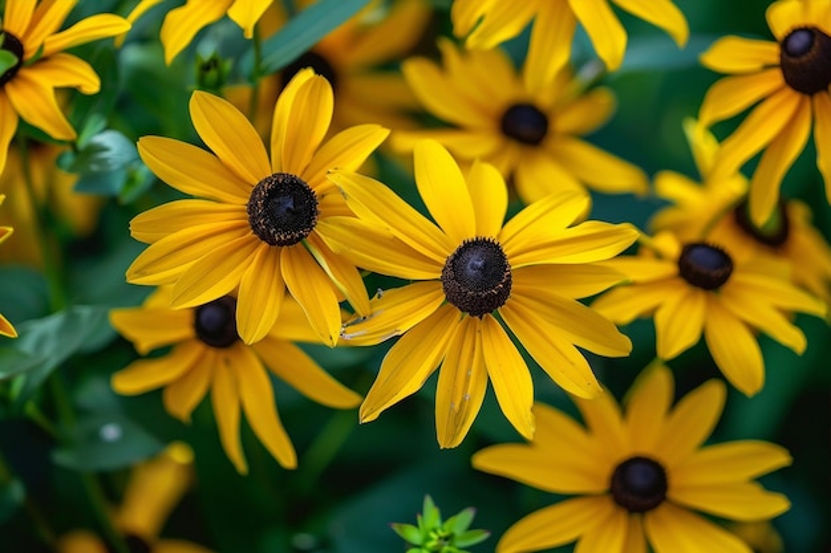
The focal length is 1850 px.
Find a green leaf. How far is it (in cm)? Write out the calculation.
Pixel: (105, 443)
Endpoints: (52, 452), (158, 439)
Span in pixels = sqrt((158 - 52)**2 + (452 - 439)**2) = 107 px
True span ~ 2.7 cm
Distance from the camera = focal length * true span / span in pixels = 1850 * 2.7 / 107 = 46.7 cm
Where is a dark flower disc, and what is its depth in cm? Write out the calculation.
Pixel: (477, 277)
Endpoints: (473, 316), (482, 238)
Span in pixels = sqrt((482 - 473)**2 + (316 - 238)**2) = 79 px
True span ~ 1.7 cm
Distance from the camera = focal length * true span / span in pixels = 1850 * 1.7 / 79 = 39.8 cm
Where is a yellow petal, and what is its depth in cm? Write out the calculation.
Pixel: (459, 385)
Endpoints: (449, 446), (471, 317)
Span in pixels = sqrt((471 - 449)**2 + (446 - 317)**2) = 131 px
True span ~ 2.8 cm
Distance from the camera = focal length * true span / span in pixels = 1850 * 2.8 / 131 = 39.5 cm
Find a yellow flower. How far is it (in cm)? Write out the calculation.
Pixel: (478, 291)
Endpoints: (332, 177), (624, 354)
Span in pixels = sqrt((624 - 332)**2 + (354 - 177)**2) = 341 px
True span ~ 7.4 cm
Distance from the camera = focal length * true span / span in pixels = 1850 * 7.4 / 341 = 40.1 cm
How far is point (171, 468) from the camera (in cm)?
52.1
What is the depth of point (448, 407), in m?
0.393
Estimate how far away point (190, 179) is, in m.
0.399
